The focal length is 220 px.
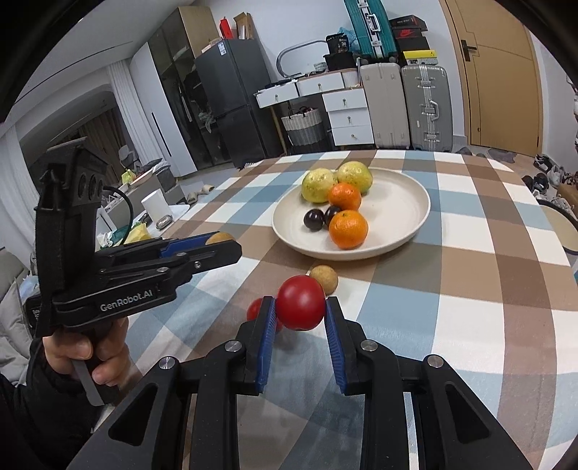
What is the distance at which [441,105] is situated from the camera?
1.057 m

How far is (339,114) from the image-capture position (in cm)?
151.5

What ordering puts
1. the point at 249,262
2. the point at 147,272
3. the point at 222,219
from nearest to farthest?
the point at 147,272
the point at 249,262
the point at 222,219

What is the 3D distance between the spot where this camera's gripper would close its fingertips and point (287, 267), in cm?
11.2

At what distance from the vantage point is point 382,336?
5.98 inches

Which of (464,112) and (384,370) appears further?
(464,112)

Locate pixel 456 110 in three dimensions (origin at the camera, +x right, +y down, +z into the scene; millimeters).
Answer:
(1424, -1277, 1326)

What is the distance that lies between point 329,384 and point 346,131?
1857 mm

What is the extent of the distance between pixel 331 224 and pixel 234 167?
256.2 centimetres

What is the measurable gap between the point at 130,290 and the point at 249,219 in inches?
10.44

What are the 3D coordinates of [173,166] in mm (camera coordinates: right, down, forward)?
(-2006, -1335, 2942)

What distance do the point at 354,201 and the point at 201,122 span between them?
8.972 ft

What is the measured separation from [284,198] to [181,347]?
233 mm

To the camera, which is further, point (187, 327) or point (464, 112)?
point (464, 112)

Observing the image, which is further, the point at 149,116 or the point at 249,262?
the point at 149,116

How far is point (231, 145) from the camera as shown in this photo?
217.9cm

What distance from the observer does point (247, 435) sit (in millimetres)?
114

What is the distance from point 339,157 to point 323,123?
157.8 cm

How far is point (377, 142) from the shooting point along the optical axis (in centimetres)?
154.8

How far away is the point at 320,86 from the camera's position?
1398mm

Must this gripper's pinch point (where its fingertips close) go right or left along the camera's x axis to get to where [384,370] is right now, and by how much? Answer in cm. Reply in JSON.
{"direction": "right", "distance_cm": 2.8}

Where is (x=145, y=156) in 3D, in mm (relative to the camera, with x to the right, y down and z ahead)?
(-2393, -1464, 2600)

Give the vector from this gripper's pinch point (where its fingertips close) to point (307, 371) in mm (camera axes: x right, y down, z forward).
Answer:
(5, 53, 18)

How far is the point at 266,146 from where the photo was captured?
204.3 cm

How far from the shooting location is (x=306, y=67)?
5.246 ft

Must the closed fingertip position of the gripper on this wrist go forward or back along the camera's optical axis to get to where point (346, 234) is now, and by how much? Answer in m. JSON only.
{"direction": "forward", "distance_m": 0.083}

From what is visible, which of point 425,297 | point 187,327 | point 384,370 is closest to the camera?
point 384,370
